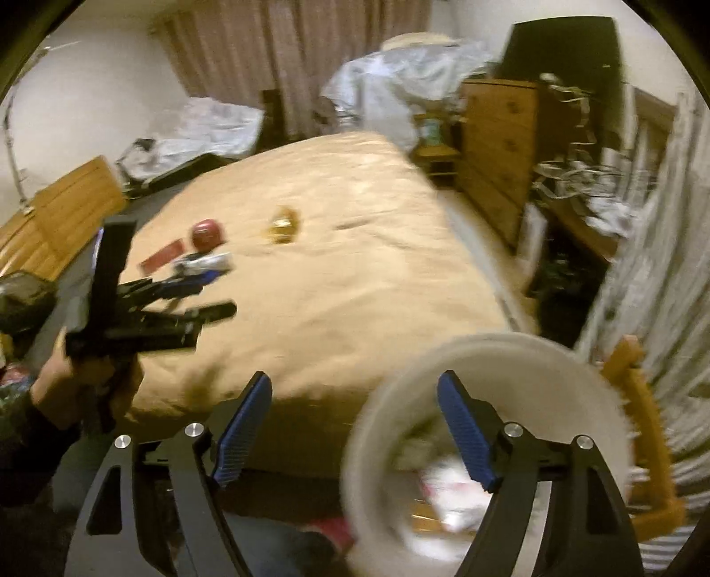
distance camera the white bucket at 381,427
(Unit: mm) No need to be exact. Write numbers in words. two hundred nineteen millimetres
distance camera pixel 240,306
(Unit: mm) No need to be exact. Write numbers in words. three hundred seventy-five millimetres
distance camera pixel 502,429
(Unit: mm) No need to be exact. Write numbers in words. seventy-three millimetres
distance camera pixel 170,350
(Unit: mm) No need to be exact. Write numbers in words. one hundred seventy-five millimetres
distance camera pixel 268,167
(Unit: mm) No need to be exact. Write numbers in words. one thousand twenty-three millimetres
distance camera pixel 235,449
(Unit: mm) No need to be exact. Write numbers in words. sixty-nine millimetres
